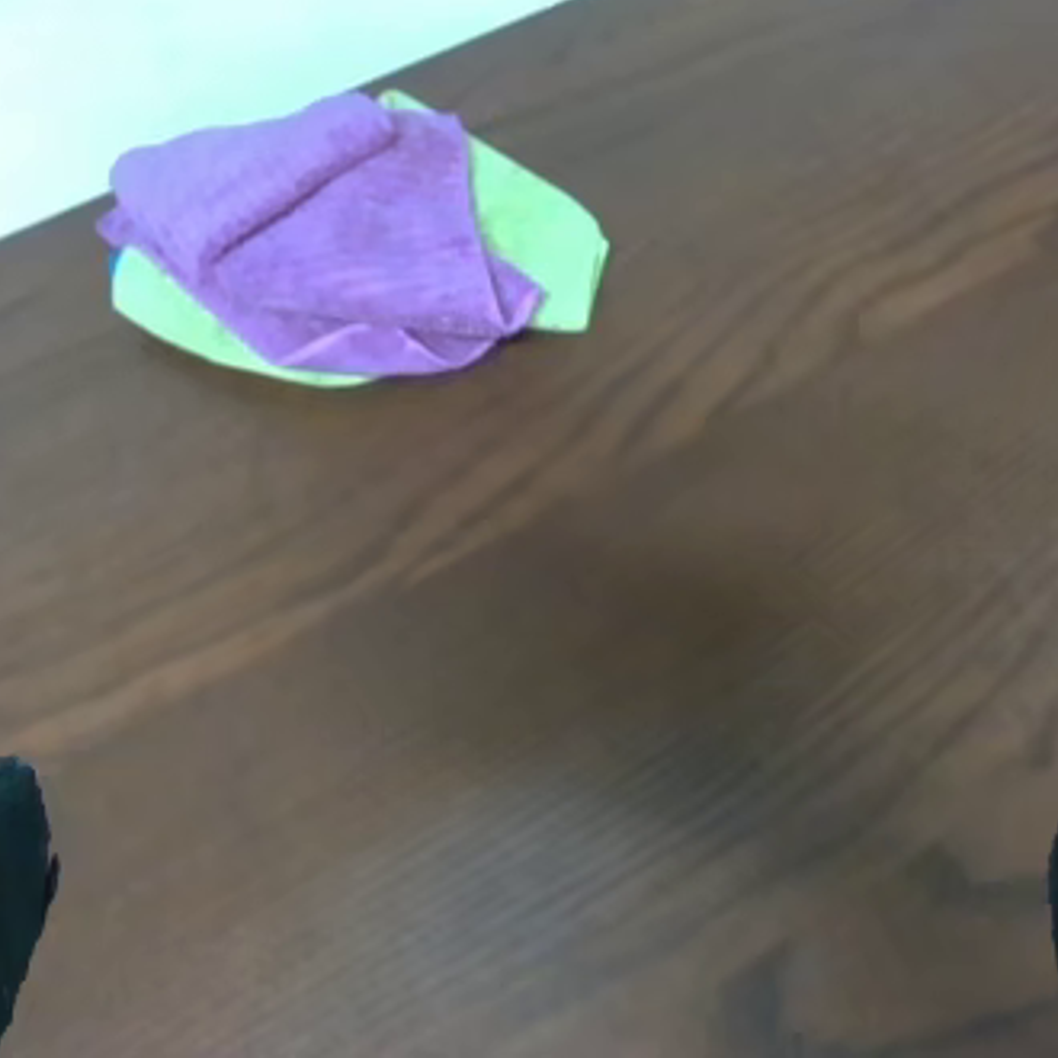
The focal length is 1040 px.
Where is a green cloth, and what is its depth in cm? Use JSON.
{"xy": [540, 229], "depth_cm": 48.5}
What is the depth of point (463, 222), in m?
0.460
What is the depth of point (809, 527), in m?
0.400
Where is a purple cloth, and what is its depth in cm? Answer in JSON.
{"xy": [299, 213], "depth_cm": 45.3}
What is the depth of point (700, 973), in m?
0.310
